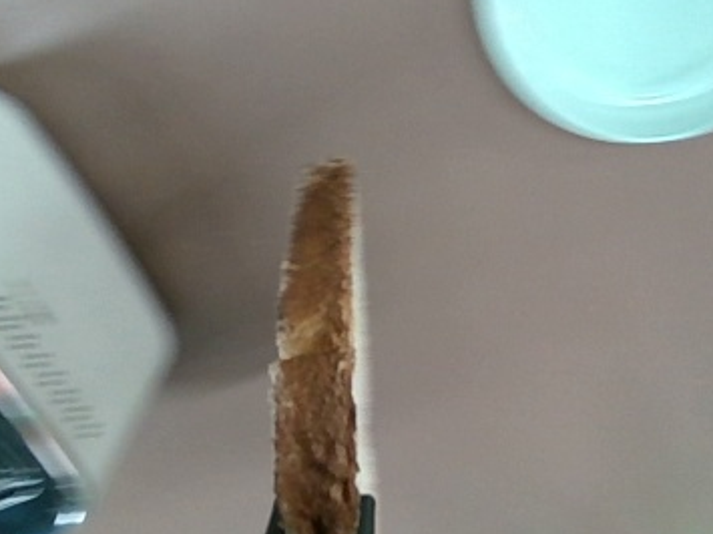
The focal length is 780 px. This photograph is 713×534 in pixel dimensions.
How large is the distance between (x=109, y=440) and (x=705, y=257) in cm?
40.4

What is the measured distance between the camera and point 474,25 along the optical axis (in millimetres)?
463

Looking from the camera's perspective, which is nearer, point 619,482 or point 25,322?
point 25,322

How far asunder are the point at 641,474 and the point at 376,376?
0.753ft

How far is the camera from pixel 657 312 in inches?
21.52

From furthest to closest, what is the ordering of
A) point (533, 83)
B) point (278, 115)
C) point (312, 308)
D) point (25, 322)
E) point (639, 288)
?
point (639, 288)
point (278, 115)
point (533, 83)
point (25, 322)
point (312, 308)

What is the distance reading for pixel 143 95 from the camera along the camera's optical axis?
50.5 cm

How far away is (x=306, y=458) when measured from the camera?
0.13m

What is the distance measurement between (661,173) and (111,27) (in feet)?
1.19

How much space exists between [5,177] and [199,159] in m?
0.12

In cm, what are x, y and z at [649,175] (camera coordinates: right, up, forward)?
(19.0, 5.9, 49.8)

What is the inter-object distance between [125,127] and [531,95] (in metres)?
0.27

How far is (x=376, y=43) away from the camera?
47.5cm

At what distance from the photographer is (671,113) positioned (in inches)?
18.26

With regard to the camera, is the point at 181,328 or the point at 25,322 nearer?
the point at 25,322

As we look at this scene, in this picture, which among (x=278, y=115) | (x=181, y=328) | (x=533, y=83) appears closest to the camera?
(x=533, y=83)

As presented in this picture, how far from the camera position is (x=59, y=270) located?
0.47m

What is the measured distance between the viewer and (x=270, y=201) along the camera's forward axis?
0.53m

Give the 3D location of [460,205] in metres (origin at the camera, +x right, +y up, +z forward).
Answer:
(0.070, 0.041, 0.521)

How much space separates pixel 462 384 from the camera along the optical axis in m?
0.59

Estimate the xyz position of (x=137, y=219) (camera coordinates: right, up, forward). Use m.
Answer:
(-0.153, 0.033, 0.549)

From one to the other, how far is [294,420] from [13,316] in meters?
0.34

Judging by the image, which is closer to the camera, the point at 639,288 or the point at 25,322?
the point at 25,322
